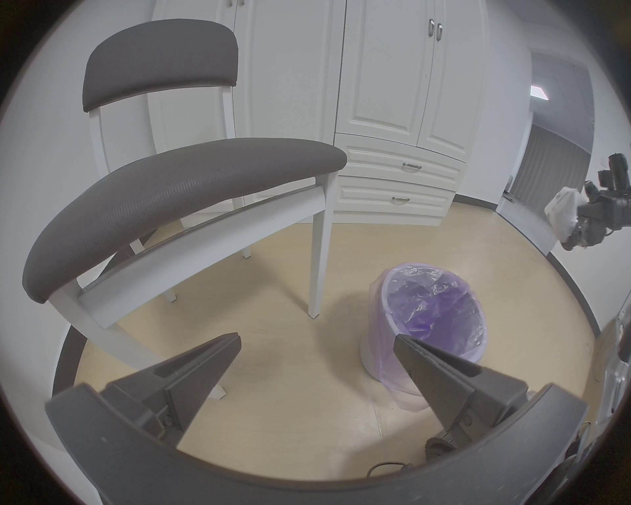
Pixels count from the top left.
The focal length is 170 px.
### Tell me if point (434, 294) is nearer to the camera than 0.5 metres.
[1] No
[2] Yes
[2]

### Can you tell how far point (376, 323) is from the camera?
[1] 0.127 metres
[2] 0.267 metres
[2]

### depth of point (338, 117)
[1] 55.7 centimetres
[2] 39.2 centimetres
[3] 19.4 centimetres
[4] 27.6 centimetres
[1]

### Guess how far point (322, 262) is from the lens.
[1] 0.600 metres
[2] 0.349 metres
[2]

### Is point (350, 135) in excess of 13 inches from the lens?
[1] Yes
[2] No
[1]

